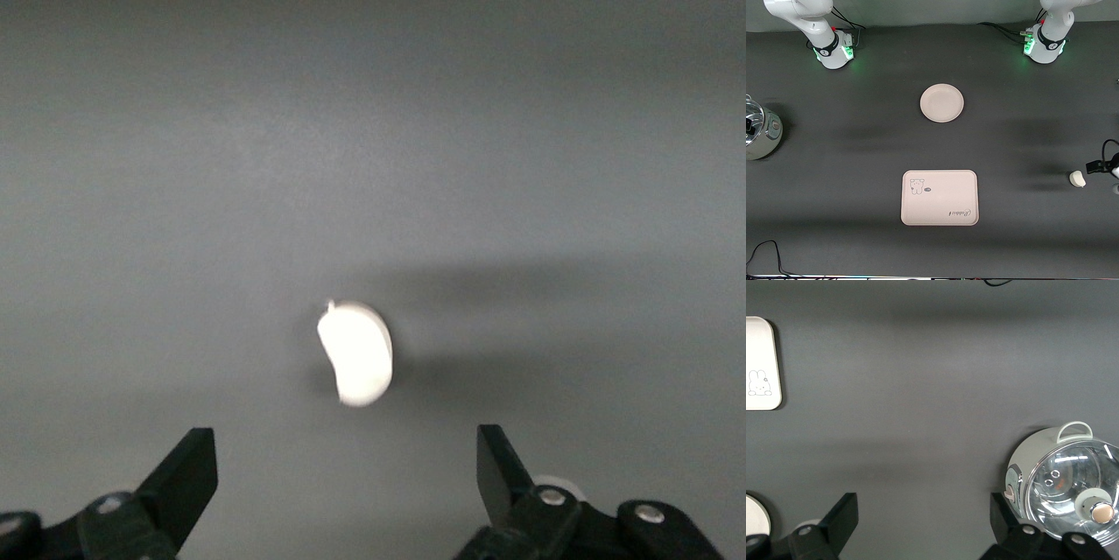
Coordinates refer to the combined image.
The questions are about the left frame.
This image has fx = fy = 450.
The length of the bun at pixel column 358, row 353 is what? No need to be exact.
approximately 3 inches
